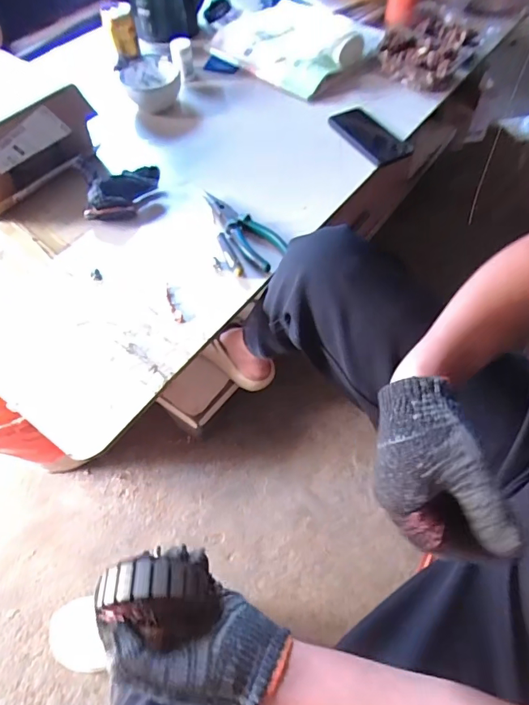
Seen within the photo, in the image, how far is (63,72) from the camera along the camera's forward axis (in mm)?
733

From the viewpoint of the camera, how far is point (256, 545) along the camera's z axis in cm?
85.7

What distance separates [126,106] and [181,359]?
528mm

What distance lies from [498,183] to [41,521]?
5.507 ft

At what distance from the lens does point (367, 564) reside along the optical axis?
84.0cm

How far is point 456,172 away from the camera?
149.6cm

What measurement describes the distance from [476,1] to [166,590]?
128.8 centimetres

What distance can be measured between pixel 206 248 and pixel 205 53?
0.579 meters

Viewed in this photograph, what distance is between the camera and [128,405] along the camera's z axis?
0.526 m

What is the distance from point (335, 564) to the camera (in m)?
0.839

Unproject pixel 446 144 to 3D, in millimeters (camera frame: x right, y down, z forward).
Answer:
(562, -642, 1396)

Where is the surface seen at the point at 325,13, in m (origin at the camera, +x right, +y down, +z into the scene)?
(0.130, -0.723, 0.965)

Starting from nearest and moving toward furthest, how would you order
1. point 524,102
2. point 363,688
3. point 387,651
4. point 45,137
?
point 363,688 → point 387,651 → point 45,137 → point 524,102

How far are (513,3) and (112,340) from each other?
113.7cm

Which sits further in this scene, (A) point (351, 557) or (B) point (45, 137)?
(A) point (351, 557)

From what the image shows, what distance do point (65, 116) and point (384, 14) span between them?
809 millimetres

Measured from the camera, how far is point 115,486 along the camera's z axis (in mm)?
909

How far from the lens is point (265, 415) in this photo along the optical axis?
1.011 meters

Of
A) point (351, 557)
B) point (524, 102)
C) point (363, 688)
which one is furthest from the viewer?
point (524, 102)

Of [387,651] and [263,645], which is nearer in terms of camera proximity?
[263,645]

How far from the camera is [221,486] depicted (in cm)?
90.8

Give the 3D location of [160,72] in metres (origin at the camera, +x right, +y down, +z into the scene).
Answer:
(-0.190, -0.511, 0.826)
